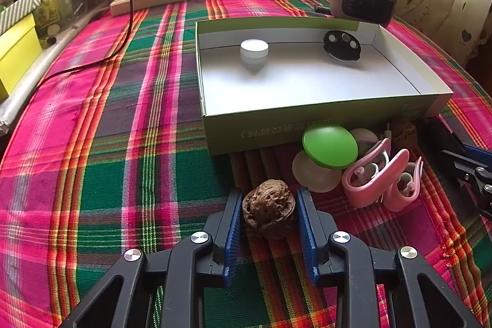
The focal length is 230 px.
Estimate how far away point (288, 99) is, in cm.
18.4
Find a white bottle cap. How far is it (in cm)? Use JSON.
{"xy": [253, 50], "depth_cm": 19.7}
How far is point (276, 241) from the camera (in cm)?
11.4
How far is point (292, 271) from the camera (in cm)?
10.4
